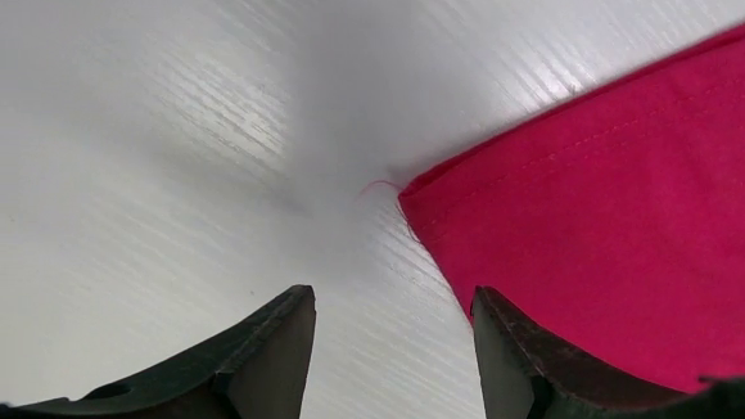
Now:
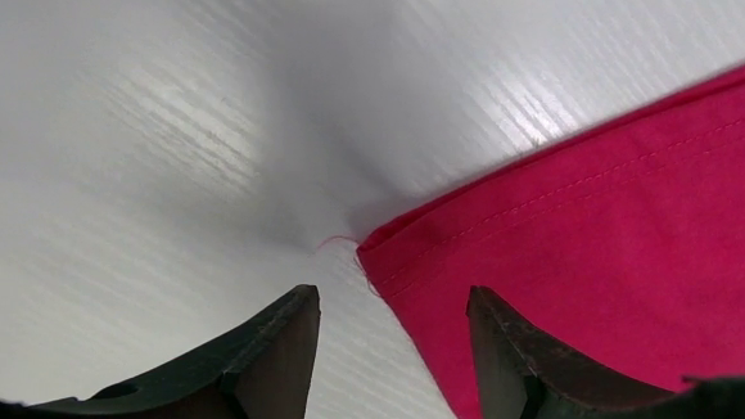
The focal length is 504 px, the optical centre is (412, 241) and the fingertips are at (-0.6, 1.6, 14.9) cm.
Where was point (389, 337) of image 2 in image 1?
[429, 283]
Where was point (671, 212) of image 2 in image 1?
[709, 158]
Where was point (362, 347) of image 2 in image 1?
[402, 295]
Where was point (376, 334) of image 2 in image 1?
[416, 281]
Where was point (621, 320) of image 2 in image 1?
[657, 269]
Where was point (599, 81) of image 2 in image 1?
[635, 25]
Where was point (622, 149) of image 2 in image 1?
[659, 94]
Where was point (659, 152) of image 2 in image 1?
[697, 96]
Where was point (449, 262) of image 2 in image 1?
[487, 210]
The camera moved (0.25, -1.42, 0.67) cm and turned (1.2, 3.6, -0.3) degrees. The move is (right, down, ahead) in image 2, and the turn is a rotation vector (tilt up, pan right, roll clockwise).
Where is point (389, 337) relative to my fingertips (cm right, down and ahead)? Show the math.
In image 1: (429, 283)
Lens distortion: small
Without the rotation = (429, 283) rotated by (-1.2, -3.6, 0.3) degrees = (397, 294)
Shift in y = 294 - 337 = -43 px
Pixels from centre = 294 - 241 = 53 px
Depth = (focal length * move down - pixels from centre * move ahead) / shift = (504 * (-1.42) - 53 * 0.67) / (-43) = (-715.68 - 35.51) / (-43) = -751.19 / (-43) = 17.5 cm
Right of the camera = (x - centre x) * depth / focal length = (389 - 412) * 17.5 / 504 = -0.8 cm
Down from the camera = (y - centre y) * depth / focal length = (337 - 241) * 17.5 / 504 = 3.3 cm
Offset = (right, down, depth) - fingertips = (-0.8, 3.3, 17.5) - (-0.6, 1.6, 14.9) = (-0.2, 1.7, 2.6) cm
Would the fingertips close on that exact spot? no
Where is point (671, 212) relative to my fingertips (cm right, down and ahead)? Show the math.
In image 1: (709, 158)
Lens distortion: small
Without the rotation = (709, 158) rotated by (-1.2, -3.6, 0.3) degrees = (667, 173)
Shift in y = 173 - 212 = -39 px
Pixels from centre = 173 - 241 = -68 px
Depth = (focal length * move down - pixels from centre * move ahead) / shift = (504 * (-1.42) - (-68) * 0.67) / (-39) = (-715.68 - (-45.56)) / (-39) = -670.12 / (-39) = 17.2 cm
Right of the camera = (x - centre x) * depth / focal length = (671 - 412) * 17.2 / 504 = 8.8 cm
Down from the camera = (y - centre y) * depth / focal length = (212 - 241) * 17.2 / 504 = -1.0 cm
Offset = (right, down, depth) - fingertips = (8.8, -1.0, 17.2) - (-0.6, 1.6, 14.9) = (9.4, -2.6, 2.3) cm
Would the fingertips close on that exact spot? no
